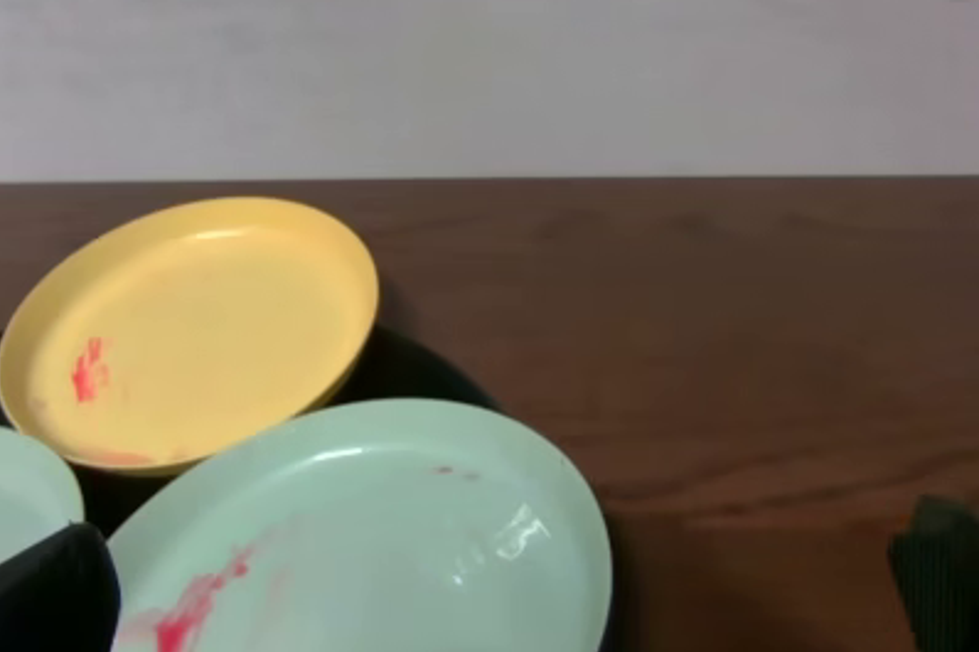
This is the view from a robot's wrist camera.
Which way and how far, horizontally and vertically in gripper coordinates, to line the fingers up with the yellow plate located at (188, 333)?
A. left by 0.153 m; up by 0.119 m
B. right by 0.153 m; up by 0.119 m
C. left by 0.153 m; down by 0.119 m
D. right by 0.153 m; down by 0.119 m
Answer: C.
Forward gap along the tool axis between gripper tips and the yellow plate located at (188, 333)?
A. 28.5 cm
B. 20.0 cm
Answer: A.
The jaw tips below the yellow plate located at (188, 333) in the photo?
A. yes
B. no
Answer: A.
